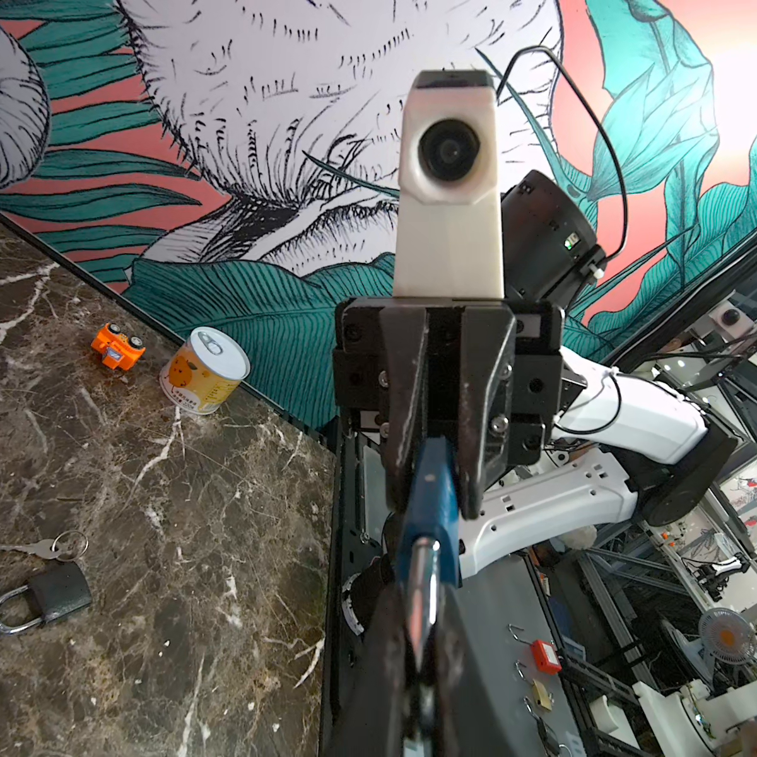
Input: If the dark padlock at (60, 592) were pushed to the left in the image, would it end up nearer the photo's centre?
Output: no
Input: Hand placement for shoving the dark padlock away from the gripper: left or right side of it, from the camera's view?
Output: right
